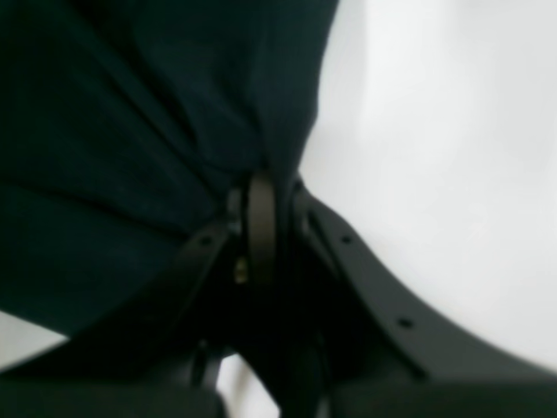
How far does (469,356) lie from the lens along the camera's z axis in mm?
49

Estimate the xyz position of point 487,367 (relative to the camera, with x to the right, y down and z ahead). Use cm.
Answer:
(3.1, 2.4, 4.8)

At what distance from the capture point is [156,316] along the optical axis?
5.9cm

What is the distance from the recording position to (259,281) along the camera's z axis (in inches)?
3.97

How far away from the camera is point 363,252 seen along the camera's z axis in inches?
3.05

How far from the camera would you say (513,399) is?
0.119ft

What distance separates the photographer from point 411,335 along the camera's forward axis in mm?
54

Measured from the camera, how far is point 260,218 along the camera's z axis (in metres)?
0.10

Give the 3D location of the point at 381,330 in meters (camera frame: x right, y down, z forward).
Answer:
(0.018, 0.021, 0.056)

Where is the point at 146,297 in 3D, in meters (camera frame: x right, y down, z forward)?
(-0.027, 0.018, 0.064)

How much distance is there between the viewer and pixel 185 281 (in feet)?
0.23

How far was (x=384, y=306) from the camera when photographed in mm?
60
